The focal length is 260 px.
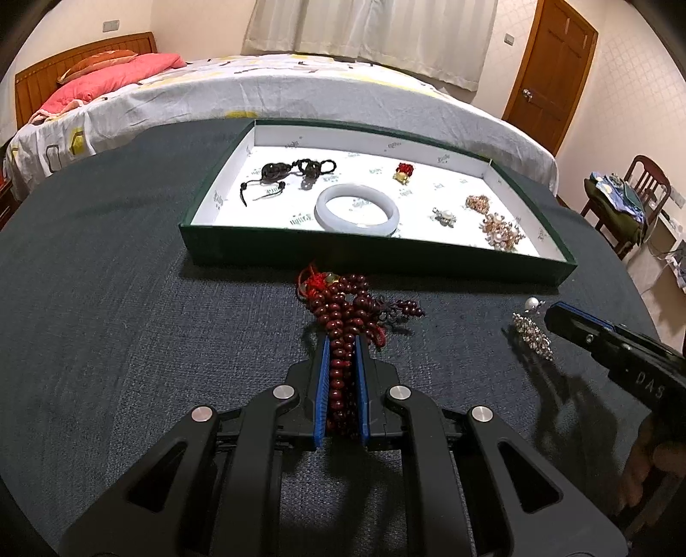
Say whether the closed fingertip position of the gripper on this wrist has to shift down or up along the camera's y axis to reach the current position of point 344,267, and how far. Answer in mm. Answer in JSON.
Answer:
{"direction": "up", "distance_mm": 41}

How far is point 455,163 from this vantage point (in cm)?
31.6

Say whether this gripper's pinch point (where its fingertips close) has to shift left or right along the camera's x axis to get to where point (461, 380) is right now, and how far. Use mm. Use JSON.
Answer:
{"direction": "right", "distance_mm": 68}

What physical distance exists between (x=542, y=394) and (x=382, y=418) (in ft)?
0.467

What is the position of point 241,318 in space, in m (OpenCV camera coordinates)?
(-0.056, 0.023, 0.137)

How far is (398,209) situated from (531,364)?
16.3 centimetres

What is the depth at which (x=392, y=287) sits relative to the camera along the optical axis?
6.66 inches

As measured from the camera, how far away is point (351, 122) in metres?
0.464

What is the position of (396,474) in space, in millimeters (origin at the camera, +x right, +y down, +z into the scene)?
(24, 91, 95)

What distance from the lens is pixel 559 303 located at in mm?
133

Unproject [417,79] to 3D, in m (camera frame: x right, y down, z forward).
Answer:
(0.510, -1.363, 1.398)

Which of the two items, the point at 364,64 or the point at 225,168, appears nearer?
the point at 225,168

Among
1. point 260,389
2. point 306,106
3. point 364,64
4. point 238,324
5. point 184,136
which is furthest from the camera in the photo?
point 364,64

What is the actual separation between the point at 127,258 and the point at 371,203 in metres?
0.208

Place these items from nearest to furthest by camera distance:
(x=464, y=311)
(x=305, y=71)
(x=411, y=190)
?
(x=464, y=311)
(x=411, y=190)
(x=305, y=71)

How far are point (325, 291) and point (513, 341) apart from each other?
136 mm

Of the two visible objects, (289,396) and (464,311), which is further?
(464,311)

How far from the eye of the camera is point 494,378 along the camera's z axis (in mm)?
135

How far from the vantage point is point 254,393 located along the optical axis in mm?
111

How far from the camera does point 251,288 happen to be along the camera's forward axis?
15.1 cm

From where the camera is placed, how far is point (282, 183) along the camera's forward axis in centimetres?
22.2

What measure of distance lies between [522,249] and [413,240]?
170 mm

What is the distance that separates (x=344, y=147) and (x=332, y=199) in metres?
0.118

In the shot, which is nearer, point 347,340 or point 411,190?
point 347,340

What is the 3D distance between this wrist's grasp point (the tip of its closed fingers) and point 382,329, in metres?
0.028

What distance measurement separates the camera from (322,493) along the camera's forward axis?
86 millimetres

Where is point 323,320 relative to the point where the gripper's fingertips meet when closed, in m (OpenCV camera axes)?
(-0.009, -0.014, -0.007)
